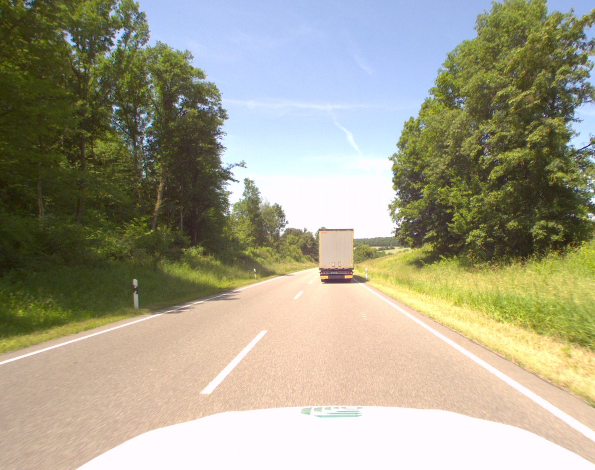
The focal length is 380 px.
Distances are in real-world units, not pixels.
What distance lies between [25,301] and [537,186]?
72.0 ft

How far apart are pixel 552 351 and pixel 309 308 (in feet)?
25.5

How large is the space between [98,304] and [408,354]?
532 inches

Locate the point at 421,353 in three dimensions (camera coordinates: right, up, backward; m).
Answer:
(2.11, -1.97, -6.20)

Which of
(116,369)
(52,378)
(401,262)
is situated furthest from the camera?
(401,262)

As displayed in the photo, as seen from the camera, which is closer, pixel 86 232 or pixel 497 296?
pixel 497 296

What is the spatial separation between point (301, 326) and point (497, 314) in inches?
209

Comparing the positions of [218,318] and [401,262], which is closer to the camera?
[218,318]

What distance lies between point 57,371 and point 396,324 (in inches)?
270

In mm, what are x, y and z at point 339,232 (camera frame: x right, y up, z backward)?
(3127, 112, -27094)

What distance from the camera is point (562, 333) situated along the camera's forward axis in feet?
23.3

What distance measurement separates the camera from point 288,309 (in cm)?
1277

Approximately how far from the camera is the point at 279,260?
80110mm

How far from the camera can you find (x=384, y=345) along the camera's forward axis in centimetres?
675

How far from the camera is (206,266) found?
3639 centimetres

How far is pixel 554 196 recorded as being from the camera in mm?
20899

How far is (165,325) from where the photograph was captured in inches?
386

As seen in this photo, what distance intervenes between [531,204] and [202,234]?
44.0m

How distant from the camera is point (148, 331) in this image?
29.8ft

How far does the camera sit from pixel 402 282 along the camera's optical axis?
2332 centimetres

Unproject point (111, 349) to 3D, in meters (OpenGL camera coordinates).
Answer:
(-3.37, -2.09, -7.20)

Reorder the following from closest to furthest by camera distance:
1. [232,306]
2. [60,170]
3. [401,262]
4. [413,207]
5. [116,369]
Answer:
[116,369]
[232,306]
[60,170]
[413,207]
[401,262]

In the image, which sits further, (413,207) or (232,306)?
(413,207)
